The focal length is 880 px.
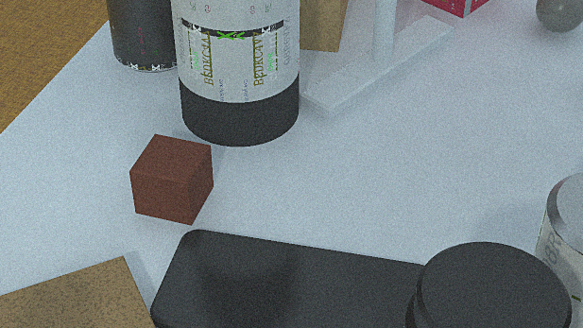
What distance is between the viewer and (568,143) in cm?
64.0

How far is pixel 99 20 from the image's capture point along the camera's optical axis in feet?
6.730

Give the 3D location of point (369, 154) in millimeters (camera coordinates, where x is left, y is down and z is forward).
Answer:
(-56, -7, 630)

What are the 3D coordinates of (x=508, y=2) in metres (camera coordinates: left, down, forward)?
(-0.197, -0.147, 0.790)

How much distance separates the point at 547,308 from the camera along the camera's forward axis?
34.2 cm

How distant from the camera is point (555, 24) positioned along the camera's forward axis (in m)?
0.731

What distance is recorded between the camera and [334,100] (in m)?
0.658

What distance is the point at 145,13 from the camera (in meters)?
0.664

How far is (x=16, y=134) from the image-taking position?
64.6cm

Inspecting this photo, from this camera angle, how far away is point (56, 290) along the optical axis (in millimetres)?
504

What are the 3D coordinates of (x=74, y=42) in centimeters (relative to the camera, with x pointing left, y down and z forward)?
(48.3, -27.2, 198.2)

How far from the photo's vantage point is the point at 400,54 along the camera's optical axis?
0.705 m
